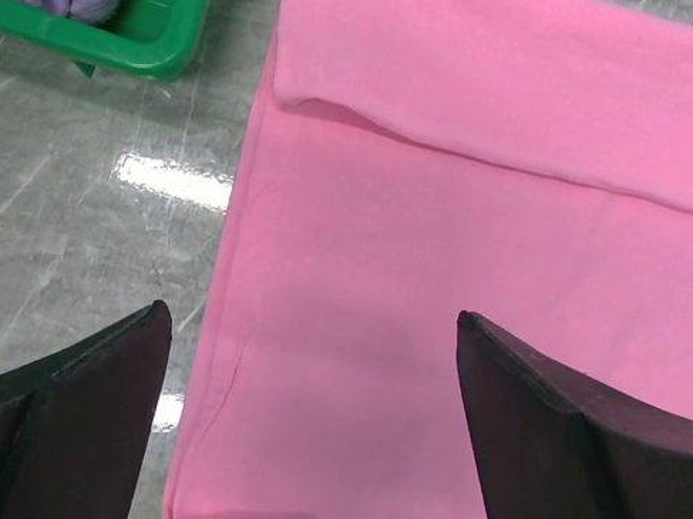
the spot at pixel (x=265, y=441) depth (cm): 27.1
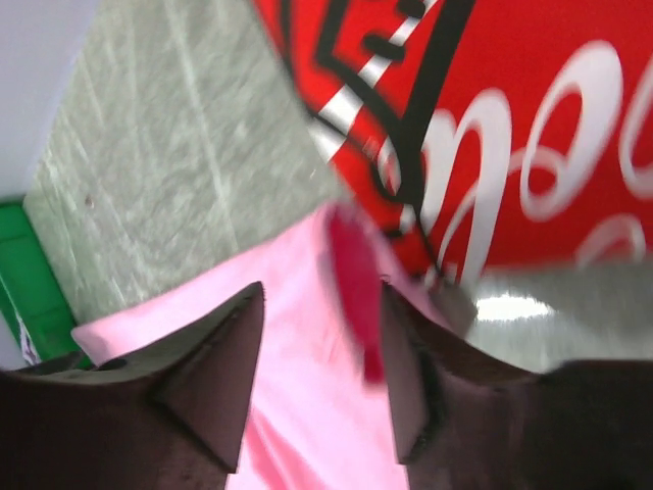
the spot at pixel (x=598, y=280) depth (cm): 12.4
